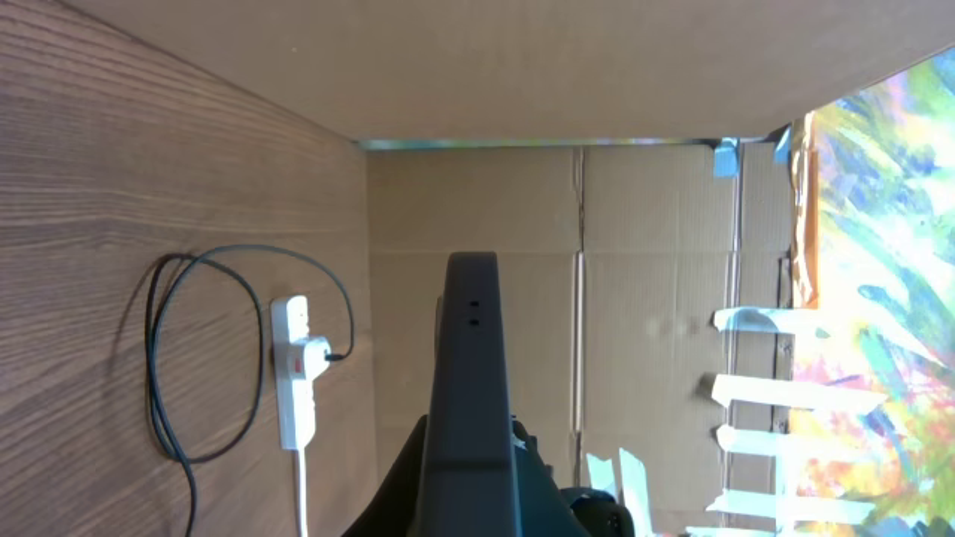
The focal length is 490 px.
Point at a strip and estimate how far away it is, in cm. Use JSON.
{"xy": [811, 396], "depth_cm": 95.9}
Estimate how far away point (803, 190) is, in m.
0.938
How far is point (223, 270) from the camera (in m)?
0.526
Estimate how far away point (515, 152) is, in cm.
97.2
